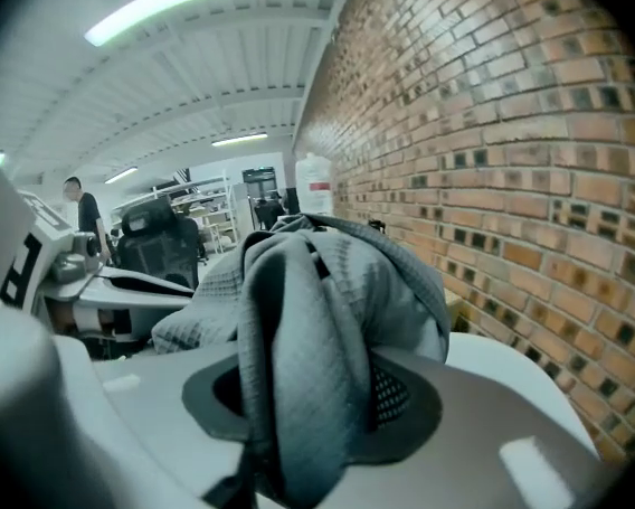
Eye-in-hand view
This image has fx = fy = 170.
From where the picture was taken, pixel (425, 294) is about 96 millimeters away.
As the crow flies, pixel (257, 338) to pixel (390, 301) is 77 millimeters.
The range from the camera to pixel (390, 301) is 96 millimeters.
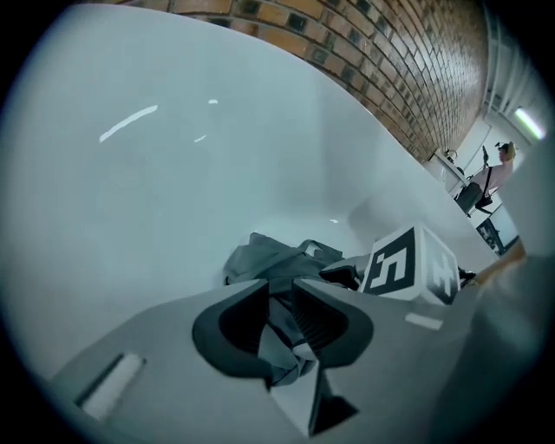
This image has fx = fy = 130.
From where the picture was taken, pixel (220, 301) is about 61 millimeters away.
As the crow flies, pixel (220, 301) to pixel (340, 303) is 67 millimeters.
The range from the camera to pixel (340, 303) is 63 millimeters.
